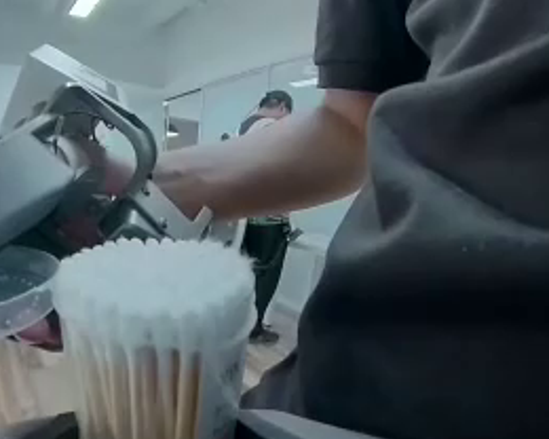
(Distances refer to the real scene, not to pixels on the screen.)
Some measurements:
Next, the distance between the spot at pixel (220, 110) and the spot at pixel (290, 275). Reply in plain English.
~211 cm
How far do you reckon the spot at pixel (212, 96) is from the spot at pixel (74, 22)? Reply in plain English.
It's about 212 cm.
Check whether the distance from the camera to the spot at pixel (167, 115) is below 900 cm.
Yep
